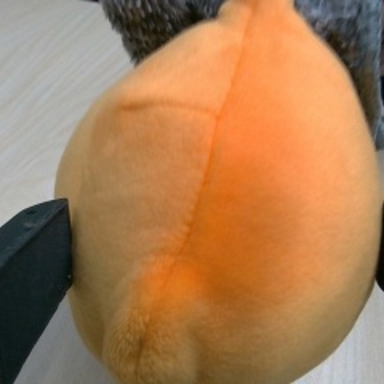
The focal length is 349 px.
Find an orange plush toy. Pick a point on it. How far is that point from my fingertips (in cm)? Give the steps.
Where the fingertips would meet: pixel (221, 214), depth ~ 11.4 cm
Orange plush toy: pixel (221, 198), depth ~ 6.9 cm
Ahead = object depth - fingertip depth = 6.9 - 11.4 = -4.5 cm
Right of the fingertips ~ -0.4 cm
Down from the fingertips ~ -0.6 cm
Distance = sqrt(ahead**2 + right**2 + down**2) = sqrt((-4.5)**2 + (-0.4)**2 + (-0.6)**2) = 4.6 cm
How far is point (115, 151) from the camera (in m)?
0.077
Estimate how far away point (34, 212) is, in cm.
8.3
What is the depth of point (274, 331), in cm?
6.7
